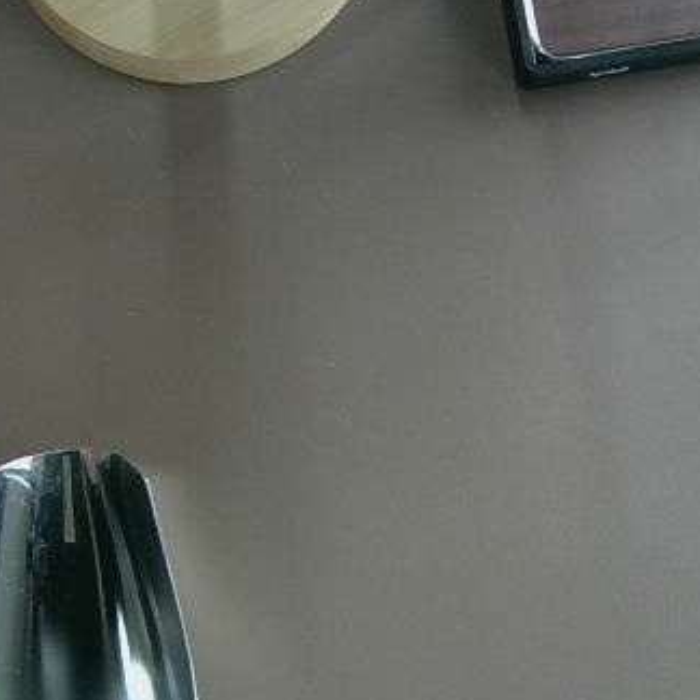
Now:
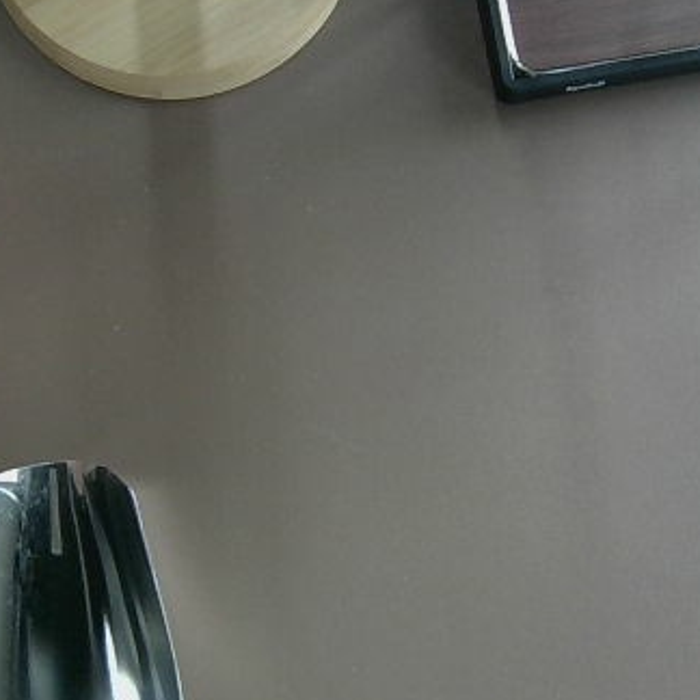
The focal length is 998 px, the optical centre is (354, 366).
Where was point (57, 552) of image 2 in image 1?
[70, 540]
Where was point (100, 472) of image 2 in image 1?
[114, 459]
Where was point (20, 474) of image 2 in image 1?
[33, 461]
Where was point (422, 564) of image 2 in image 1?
[438, 556]
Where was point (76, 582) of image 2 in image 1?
[89, 571]
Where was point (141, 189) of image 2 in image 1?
[157, 174]
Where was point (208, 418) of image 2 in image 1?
[223, 406]
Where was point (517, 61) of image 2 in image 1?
[539, 46]
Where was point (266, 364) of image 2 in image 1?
[282, 352]
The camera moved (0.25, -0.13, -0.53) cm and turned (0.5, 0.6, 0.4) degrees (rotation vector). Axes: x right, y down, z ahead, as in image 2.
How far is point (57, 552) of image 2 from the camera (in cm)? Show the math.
Match in image 1: (70, 540)
Lens distortion: small
With the camera's turn undone = (70, 540) rotated by (-0.5, -0.6, -0.4) degrees = (59, 552)
Parallax in x = 59 - 57 = 2 px, too small to triangulate
Depth by eye ≈ 37.1 cm
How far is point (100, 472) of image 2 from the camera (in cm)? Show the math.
Match in image 1: (114, 459)
Lens distortion: small
With the camera's turn undone = (114, 459) rotated by (-0.5, -0.6, -0.4) degrees = (103, 470)
Parallax in x = 103 - 100 = 3 px, too small to triangulate
Depth by eye ≈ 37.9 cm
